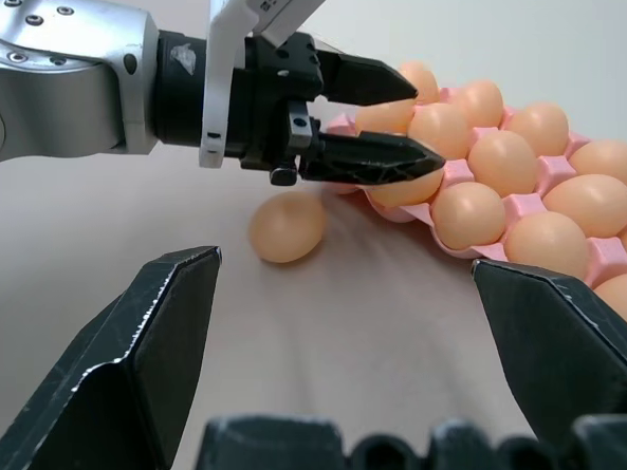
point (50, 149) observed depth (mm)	175
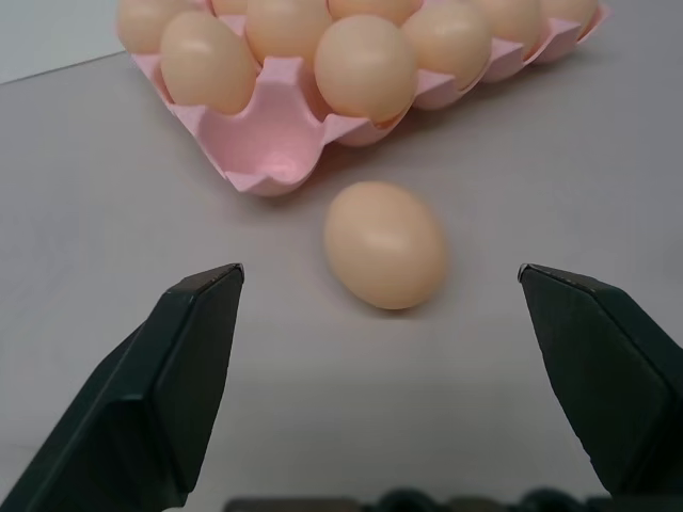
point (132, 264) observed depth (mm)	160
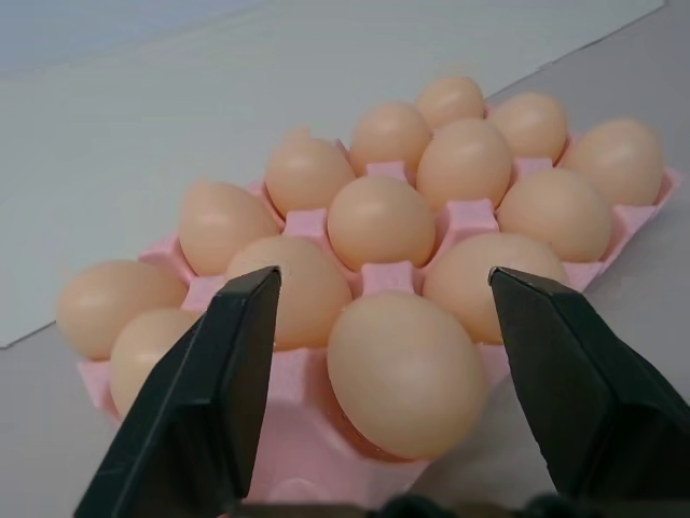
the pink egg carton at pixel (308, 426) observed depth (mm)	126
